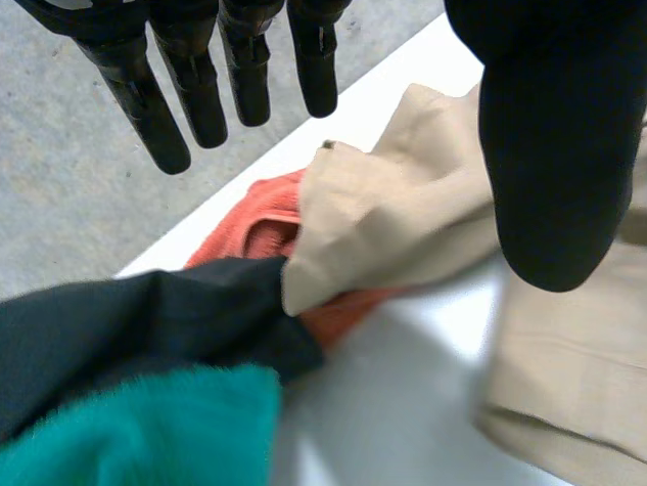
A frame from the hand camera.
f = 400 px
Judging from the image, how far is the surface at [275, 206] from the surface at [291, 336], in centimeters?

11.5 cm

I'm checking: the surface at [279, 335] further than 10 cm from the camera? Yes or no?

Yes

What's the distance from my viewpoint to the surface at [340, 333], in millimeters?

249 mm

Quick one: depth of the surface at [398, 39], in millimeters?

696 mm

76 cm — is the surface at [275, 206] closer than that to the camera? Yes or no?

Yes

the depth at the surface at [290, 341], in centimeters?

23.0 cm

